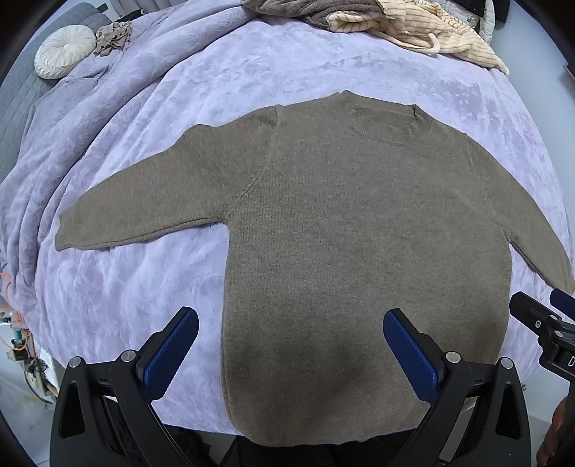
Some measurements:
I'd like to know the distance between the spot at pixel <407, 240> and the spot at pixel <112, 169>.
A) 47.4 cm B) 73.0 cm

A) 47.4 cm

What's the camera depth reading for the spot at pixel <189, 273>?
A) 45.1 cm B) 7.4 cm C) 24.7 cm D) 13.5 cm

C) 24.7 cm

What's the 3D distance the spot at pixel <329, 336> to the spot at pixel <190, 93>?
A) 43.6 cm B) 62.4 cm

A) 43.6 cm

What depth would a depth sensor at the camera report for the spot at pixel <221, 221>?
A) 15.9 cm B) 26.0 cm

B) 26.0 cm

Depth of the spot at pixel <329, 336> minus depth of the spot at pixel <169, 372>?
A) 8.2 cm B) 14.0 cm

B) 14.0 cm

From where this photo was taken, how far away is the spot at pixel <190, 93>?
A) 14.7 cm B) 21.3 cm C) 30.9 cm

C) 30.9 cm

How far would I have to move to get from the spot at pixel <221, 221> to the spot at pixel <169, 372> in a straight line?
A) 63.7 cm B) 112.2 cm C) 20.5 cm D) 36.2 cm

C) 20.5 cm

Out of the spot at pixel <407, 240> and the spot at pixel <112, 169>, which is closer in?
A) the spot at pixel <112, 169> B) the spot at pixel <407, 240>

B) the spot at pixel <407, 240>

